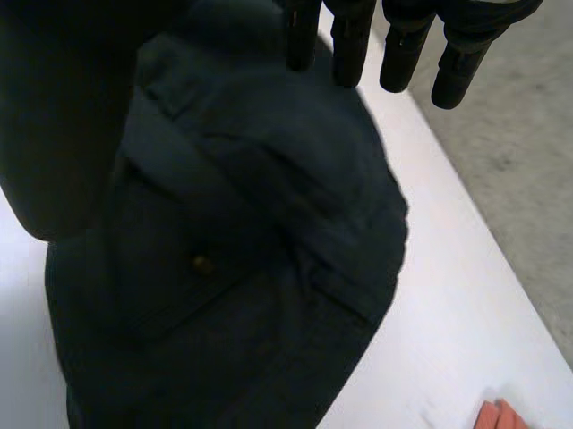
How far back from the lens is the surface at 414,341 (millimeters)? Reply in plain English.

The surface at 414,341 appears at a camera distance of 358 millimeters.

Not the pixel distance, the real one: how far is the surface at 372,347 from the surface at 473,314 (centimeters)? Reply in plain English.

The surface at 372,347 and the surface at 473,314 sit about 21.3 centimeters from each other.

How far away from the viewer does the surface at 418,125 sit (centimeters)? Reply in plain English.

In camera coordinates, the surface at 418,125 has a depth of 63.5 centimeters.

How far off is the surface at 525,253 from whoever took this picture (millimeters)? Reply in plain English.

The range from the camera to the surface at 525,253 is 589 millimeters.

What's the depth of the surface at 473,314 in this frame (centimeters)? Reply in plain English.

Seen from the camera, the surface at 473,314 lies at a depth of 45.6 centimeters.

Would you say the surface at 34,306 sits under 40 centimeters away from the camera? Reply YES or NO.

YES

